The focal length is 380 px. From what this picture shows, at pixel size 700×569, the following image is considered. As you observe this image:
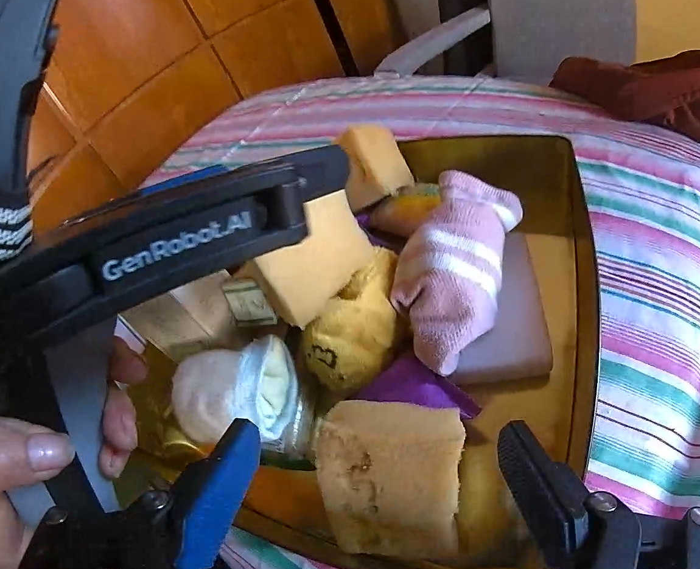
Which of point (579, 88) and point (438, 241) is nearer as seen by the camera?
point (438, 241)

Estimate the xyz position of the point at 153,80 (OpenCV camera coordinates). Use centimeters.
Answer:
(-45.5, -47.9, 68.2)

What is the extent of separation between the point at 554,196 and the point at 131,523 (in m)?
0.297

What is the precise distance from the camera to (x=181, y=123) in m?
0.777

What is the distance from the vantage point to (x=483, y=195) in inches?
7.95

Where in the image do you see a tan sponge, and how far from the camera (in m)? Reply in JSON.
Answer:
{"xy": [399, 474], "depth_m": 0.114}

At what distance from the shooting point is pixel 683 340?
0.494 ft

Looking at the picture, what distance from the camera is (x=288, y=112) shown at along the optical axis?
0.555 m

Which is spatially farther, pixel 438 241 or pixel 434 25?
pixel 434 25

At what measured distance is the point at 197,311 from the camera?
7.84 inches

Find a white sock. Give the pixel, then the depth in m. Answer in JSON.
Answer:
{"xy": [233, 389], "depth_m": 0.169}

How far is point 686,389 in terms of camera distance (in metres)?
0.137

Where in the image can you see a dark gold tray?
[584,285]

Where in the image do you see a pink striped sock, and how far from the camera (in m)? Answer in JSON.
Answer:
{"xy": [456, 273], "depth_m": 0.163}

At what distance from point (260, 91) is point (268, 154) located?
57.4 cm

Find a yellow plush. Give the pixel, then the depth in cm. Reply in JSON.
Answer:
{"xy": [349, 335], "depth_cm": 18.0}

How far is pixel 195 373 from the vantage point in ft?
0.609

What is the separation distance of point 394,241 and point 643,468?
0.701 feet

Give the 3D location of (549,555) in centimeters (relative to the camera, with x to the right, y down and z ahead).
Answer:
(4.6, 6.3, 6.1)

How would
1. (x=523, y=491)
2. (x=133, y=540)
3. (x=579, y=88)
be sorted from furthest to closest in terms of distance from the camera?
(x=579, y=88)
(x=523, y=491)
(x=133, y=540)

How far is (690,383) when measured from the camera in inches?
5.40

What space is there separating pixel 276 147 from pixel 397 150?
0.896 ft
